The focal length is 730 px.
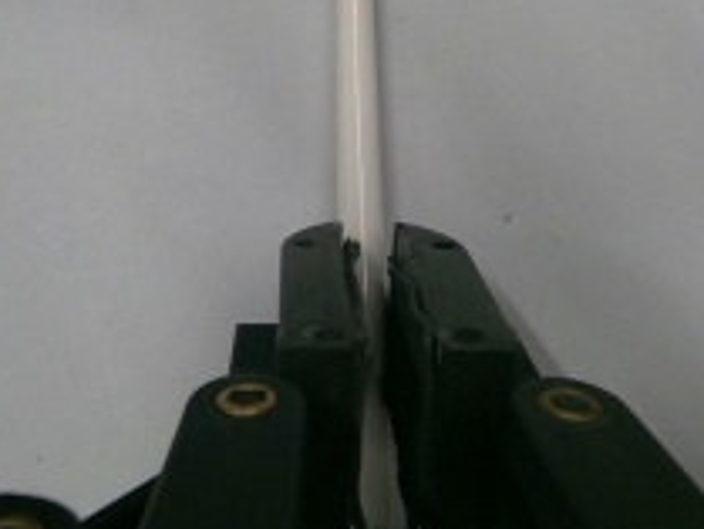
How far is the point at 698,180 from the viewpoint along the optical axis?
0.121m

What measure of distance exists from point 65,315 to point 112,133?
3.2cm

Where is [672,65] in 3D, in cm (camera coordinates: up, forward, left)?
(3.4, 12.8, -5.4)

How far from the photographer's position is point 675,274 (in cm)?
11.7

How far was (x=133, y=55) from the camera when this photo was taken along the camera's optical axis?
127 mm

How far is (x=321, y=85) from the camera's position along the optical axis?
0.126 m

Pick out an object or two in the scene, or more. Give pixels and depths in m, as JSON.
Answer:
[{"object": "white chopstick", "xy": [355, 42], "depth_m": 0.127}]

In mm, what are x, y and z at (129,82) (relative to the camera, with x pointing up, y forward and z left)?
(32, 125, 39)

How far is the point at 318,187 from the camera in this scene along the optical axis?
118 mm

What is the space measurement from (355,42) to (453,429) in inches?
3.07

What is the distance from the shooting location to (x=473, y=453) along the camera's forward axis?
74 mm

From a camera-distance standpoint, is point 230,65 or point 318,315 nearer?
point 318,315

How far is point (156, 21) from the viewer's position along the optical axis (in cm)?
12.9

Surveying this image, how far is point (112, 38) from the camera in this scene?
0.128m

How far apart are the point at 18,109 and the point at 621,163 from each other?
10.3 cm

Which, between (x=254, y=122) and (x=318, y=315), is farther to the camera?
(x=254, y=122)

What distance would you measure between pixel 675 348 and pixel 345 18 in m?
0.076
